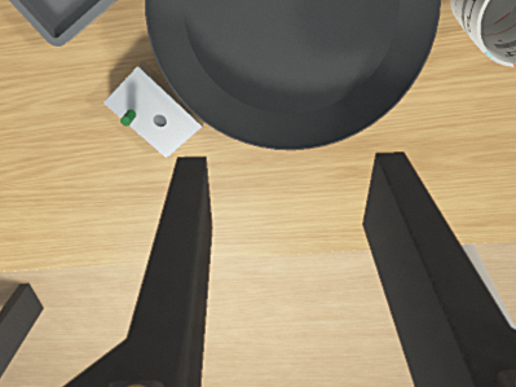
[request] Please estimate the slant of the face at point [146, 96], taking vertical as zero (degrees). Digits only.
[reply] 90
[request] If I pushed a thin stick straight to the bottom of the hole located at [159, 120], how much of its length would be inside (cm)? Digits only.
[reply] 0.5
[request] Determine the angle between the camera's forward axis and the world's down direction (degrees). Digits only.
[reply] 36
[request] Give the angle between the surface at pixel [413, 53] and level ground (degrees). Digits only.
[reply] 51
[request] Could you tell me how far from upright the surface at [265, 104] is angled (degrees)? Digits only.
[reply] 88
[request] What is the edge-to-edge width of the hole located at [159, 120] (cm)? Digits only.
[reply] 1.0
